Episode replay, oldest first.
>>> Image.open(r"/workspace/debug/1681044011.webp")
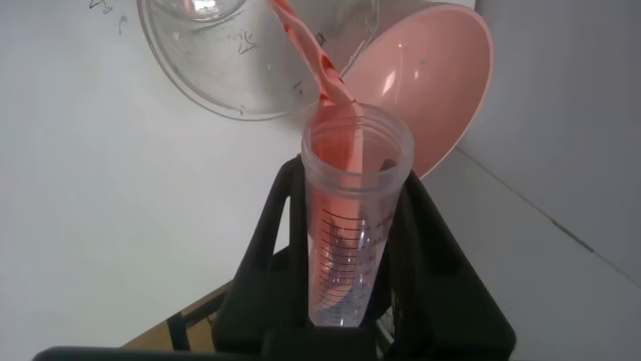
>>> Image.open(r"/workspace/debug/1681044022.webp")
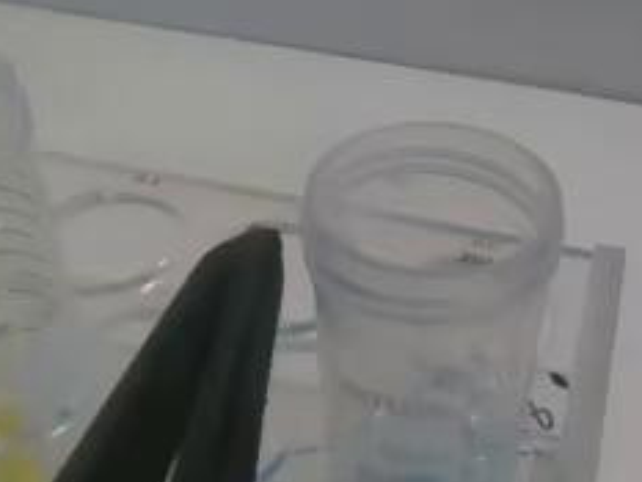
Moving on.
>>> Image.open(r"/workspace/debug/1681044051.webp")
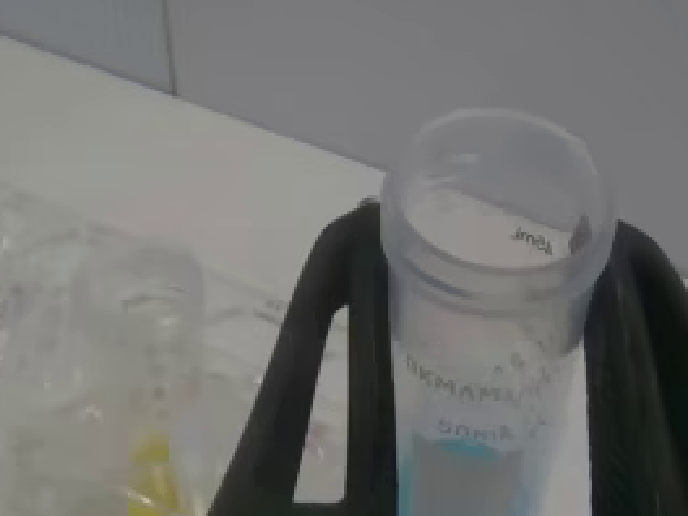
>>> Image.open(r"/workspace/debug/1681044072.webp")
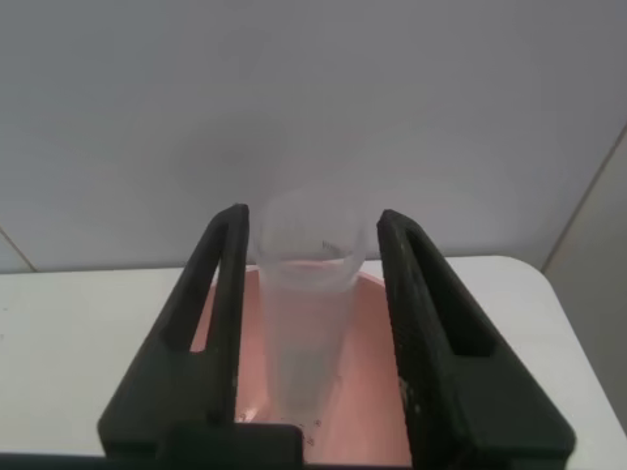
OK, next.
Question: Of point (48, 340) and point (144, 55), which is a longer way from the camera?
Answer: point (48, 340)

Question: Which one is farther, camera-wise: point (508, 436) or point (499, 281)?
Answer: point (499, 281)

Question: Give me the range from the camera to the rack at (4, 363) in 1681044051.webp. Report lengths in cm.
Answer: 32.7

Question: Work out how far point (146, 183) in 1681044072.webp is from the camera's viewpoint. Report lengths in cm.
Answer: 26.0

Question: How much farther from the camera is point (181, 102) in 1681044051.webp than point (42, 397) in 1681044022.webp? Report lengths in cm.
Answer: 35.4

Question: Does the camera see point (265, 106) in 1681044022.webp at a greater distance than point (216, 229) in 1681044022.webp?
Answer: yes

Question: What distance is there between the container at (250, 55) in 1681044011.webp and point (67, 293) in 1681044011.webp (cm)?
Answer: 24.7

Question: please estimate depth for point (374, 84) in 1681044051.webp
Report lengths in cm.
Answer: 43.7

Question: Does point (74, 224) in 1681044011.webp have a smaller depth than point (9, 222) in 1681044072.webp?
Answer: yes

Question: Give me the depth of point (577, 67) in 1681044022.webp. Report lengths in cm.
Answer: 34.2

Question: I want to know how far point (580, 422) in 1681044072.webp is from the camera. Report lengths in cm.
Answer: 23.8

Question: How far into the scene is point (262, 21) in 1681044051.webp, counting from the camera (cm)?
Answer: 45.3

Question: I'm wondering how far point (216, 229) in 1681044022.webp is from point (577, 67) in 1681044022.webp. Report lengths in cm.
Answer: 15.4

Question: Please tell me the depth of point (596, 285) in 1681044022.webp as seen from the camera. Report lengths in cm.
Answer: 26.7

